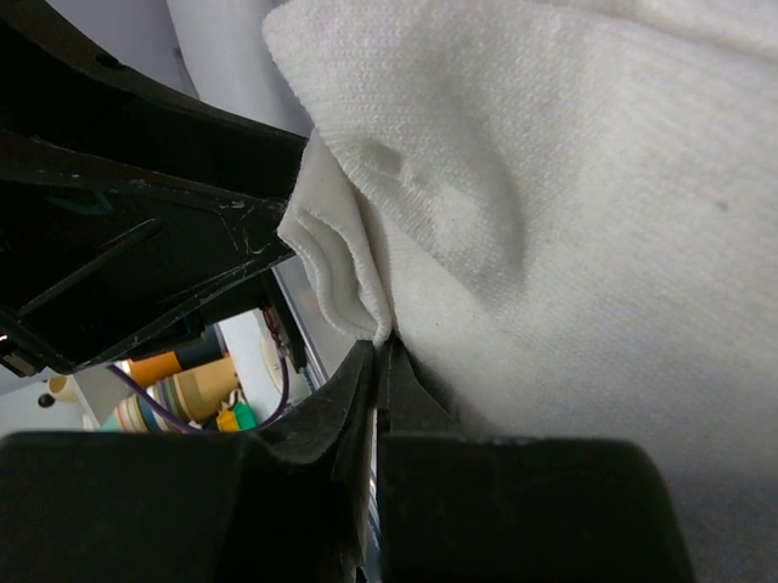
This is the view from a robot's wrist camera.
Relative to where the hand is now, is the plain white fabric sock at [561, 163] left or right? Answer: Right
